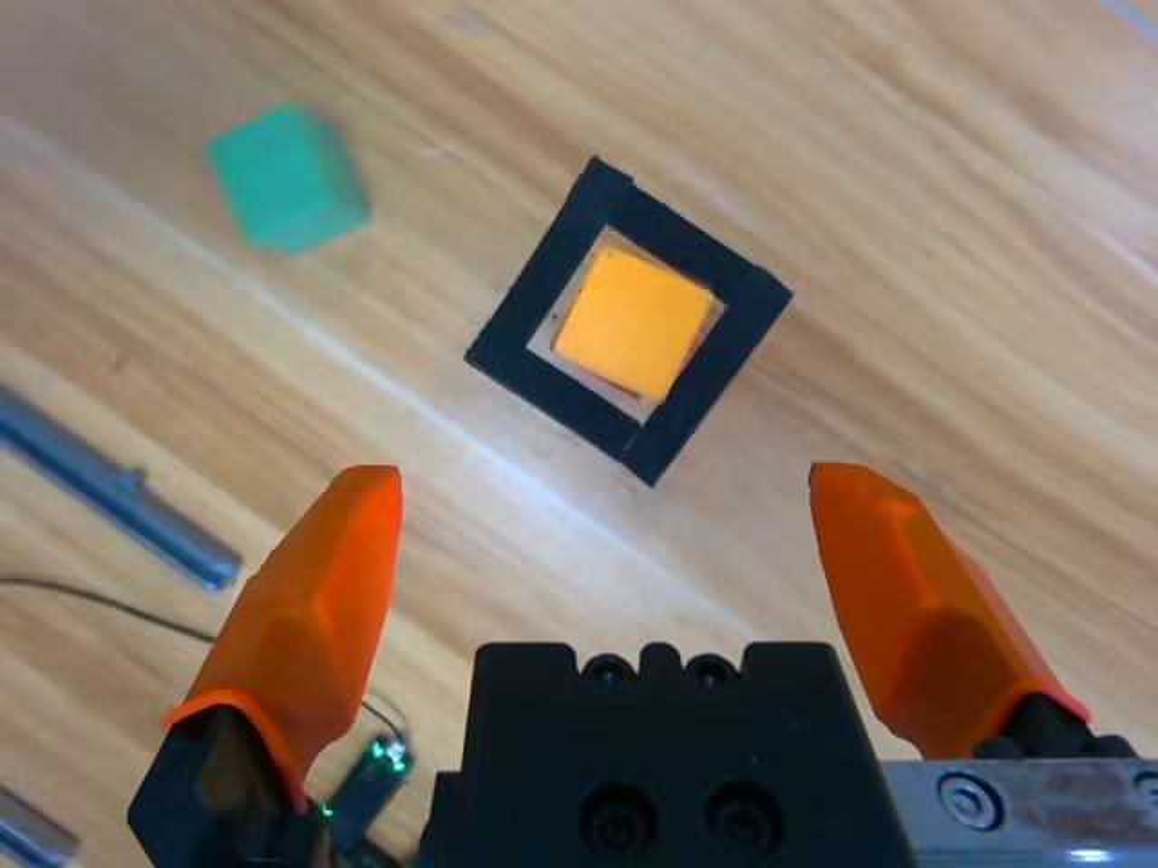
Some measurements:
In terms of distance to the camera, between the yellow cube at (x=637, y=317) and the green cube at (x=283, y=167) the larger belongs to the green cube.
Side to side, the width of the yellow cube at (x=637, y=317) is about 0.040m.
